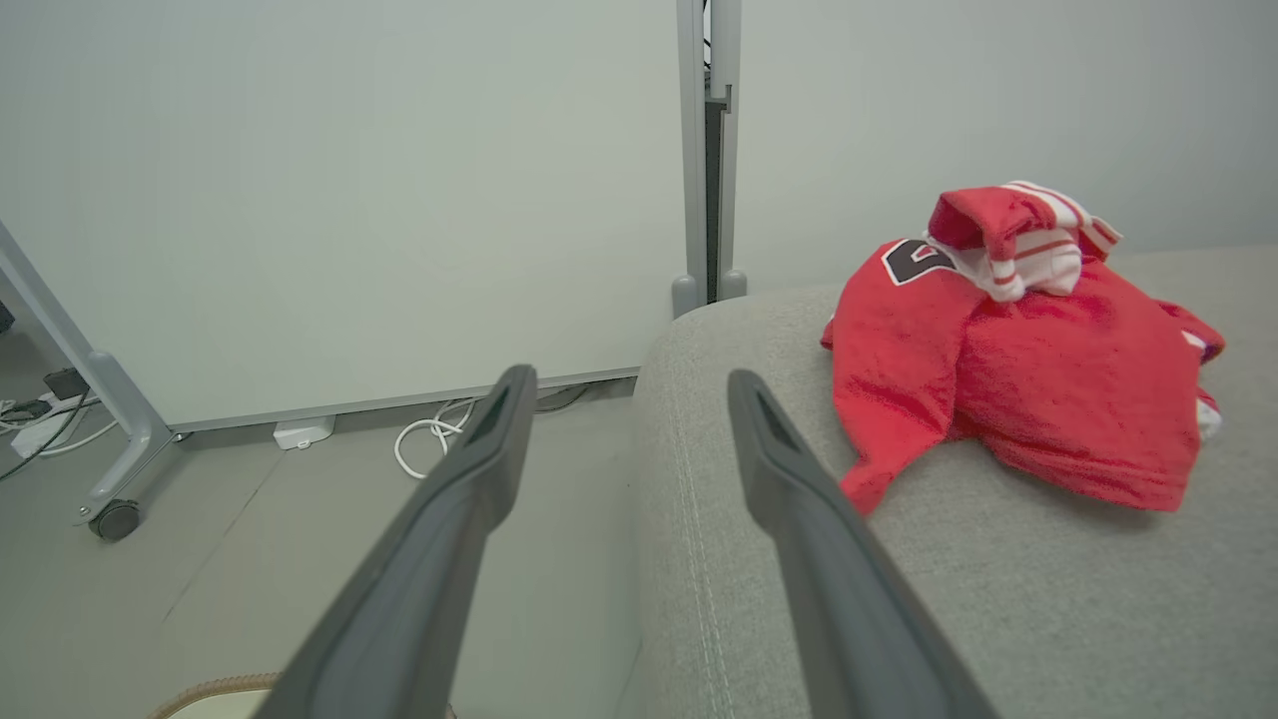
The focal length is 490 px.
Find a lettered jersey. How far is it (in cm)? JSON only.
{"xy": [1008, 379], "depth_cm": 22.9}
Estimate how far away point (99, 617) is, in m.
0.62
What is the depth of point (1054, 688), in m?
0.17
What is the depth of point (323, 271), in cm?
70.8
